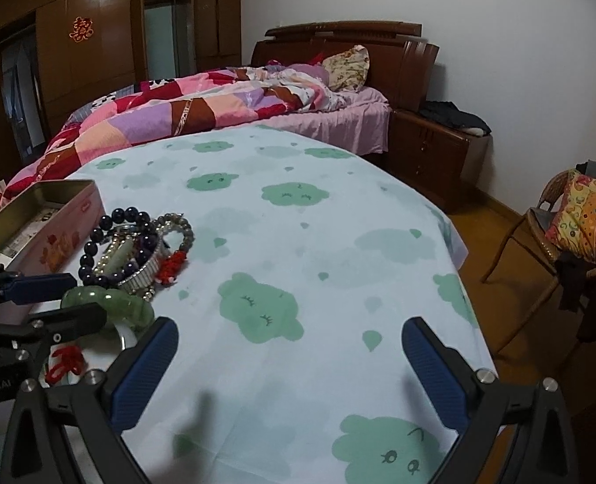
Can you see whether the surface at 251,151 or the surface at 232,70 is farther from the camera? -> The surface at 232,70
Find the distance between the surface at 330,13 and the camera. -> 67.8 inches
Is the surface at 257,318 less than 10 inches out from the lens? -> Yes
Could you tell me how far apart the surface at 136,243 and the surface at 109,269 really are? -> 1.3 inches
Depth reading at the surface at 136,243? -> 7.5 inches
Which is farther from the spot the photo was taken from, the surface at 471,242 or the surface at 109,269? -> The surface at 471,242
